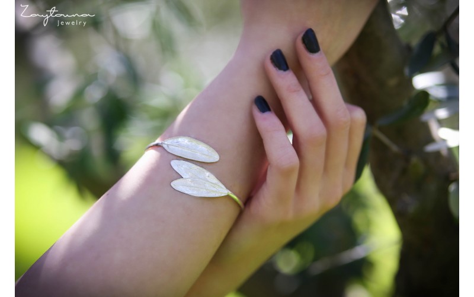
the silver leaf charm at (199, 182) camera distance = 0.37 metres
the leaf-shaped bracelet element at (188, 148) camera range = 0.37 metres
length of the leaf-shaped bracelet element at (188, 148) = 0.04 metres
